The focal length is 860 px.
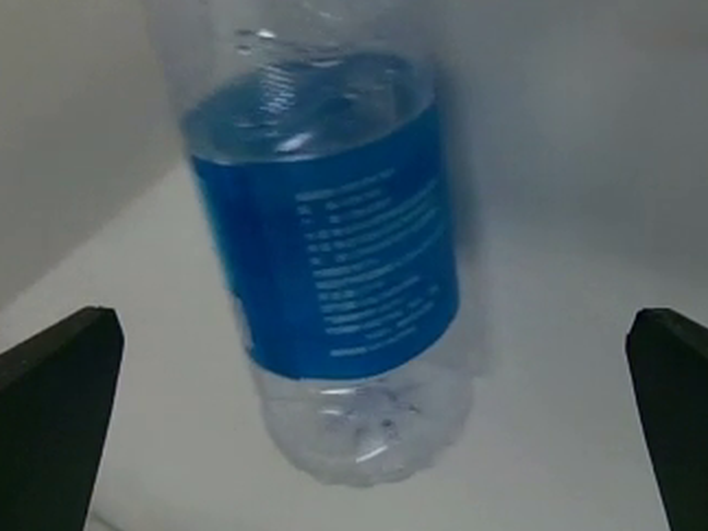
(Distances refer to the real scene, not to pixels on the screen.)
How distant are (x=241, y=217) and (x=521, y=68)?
0.250 feet

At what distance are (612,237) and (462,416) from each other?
3.94 inches

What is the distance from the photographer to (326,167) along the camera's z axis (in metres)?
0.18

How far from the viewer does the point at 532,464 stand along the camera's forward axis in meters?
0.29

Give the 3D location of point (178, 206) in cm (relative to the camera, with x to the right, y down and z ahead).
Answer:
(-6.5, -2.2, 32.3)

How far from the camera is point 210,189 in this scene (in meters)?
0.20

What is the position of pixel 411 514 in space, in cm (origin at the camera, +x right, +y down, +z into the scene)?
(2.3, 9.9, 35.1)

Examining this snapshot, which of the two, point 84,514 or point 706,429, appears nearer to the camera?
point 706,429

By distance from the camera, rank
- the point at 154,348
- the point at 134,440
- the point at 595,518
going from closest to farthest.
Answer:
the point at 595,518 → the point at 154,348 → the point at 134,440

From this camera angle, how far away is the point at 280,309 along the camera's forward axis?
0.21m

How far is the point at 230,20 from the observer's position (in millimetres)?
254

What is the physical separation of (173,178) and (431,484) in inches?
5.85

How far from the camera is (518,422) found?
0.28 meters

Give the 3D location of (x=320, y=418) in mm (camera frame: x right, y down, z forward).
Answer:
(-9, 40, 230)

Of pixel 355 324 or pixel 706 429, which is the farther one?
pixel 355 324

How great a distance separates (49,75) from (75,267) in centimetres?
19.5

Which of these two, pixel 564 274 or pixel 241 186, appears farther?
pixel 564 274

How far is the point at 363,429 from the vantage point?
23.5 cm

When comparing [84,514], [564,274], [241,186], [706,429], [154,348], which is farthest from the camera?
[154,348]

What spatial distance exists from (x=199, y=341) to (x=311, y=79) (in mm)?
209

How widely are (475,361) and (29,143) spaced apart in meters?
0.15

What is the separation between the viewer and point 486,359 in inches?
10.76

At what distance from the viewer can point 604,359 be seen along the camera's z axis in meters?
0.24
